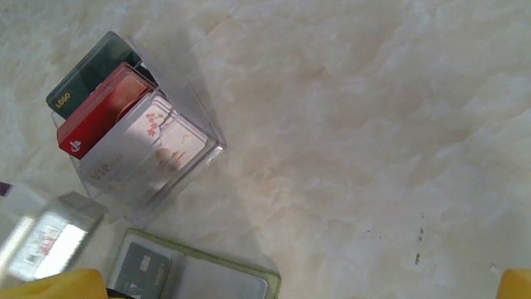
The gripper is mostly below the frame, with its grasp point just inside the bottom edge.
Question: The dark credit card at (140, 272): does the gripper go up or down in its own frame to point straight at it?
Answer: down

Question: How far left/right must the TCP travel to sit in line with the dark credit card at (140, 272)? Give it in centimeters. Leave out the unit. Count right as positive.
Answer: -12.3

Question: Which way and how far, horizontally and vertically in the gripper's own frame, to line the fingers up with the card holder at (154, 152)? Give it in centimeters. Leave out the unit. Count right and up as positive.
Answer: [-11.4, -7.3]

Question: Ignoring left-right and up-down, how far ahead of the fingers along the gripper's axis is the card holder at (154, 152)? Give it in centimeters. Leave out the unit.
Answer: 20.9

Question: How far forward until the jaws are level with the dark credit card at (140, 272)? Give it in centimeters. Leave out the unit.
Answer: 16.2

